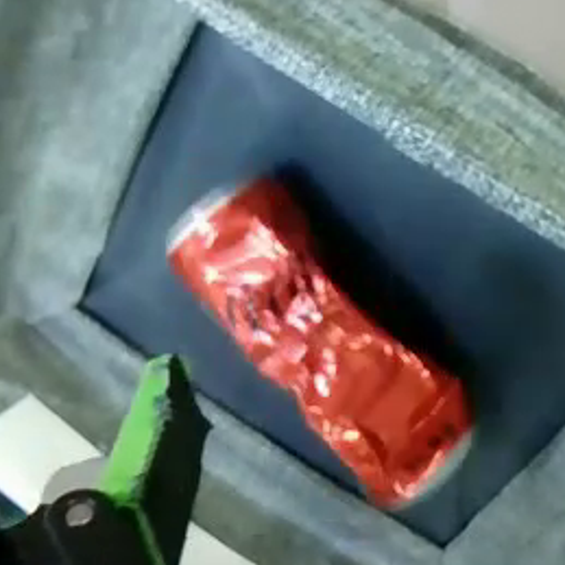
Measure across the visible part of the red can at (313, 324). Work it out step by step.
Real span ≈ 13.9 cm
Edges: (206, 201), (446, 476)
Apparent span = √((446 - 206)² + (476 - 201)²) = 365 px
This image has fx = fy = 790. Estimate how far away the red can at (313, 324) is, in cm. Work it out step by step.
Distance = focal length · real span / apparent span = 790 · 13.9 / 365 = 30.1 cm
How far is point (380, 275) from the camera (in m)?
0.296
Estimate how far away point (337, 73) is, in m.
0.177
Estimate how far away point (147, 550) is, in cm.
8.7
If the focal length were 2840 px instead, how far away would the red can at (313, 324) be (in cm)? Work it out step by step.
Distance = focal length · real span / apparent span = 2840 · 13.9 / 365 = 108.2 cm
